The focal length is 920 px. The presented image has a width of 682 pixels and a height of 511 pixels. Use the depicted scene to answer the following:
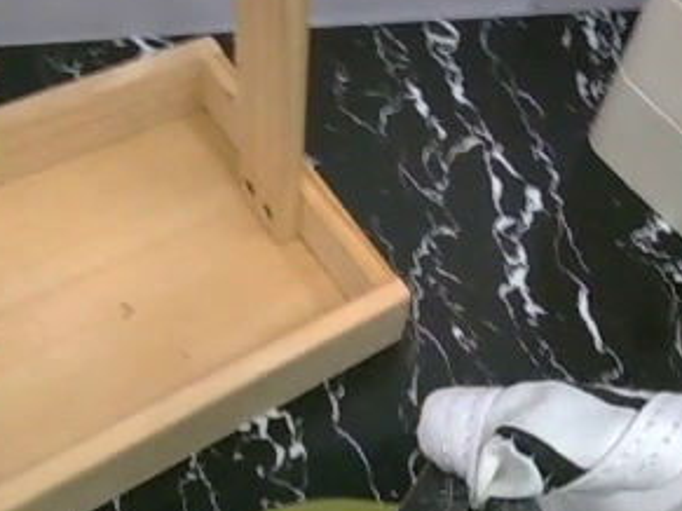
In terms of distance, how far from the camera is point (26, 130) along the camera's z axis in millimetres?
612

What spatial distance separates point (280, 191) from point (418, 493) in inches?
18.43

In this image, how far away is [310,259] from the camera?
60.9 centimetres

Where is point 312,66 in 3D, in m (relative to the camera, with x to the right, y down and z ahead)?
(-0.018, -0.140, 0.720)

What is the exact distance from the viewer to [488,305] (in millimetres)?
608

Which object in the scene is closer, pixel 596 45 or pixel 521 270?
pixel 521 270

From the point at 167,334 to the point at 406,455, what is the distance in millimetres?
162

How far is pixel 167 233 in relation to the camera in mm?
616

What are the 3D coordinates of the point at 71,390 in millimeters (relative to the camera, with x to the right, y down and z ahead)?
(-152, 79, 549)

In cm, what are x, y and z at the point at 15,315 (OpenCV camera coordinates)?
(-18.9, 3.7, 57.5)

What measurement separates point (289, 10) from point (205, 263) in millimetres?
197

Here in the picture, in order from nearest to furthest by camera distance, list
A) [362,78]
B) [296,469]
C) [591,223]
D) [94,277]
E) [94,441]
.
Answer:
[94,441] < [296,469] < [94,277] < [591,223] < [362,78]

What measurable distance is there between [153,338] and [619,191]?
35.1 cm

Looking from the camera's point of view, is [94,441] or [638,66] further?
[638,66]

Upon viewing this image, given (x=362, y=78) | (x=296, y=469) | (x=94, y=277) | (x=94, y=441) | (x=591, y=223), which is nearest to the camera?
(x=94, y=441)

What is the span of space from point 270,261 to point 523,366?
17.7 centimetres

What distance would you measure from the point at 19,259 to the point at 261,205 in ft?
0.49

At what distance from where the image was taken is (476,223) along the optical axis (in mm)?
647

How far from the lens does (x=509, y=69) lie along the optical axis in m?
0.74

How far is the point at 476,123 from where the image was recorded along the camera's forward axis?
702 mm

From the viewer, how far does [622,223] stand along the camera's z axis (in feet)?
2.16

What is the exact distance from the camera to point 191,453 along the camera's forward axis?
53.2 centimetres
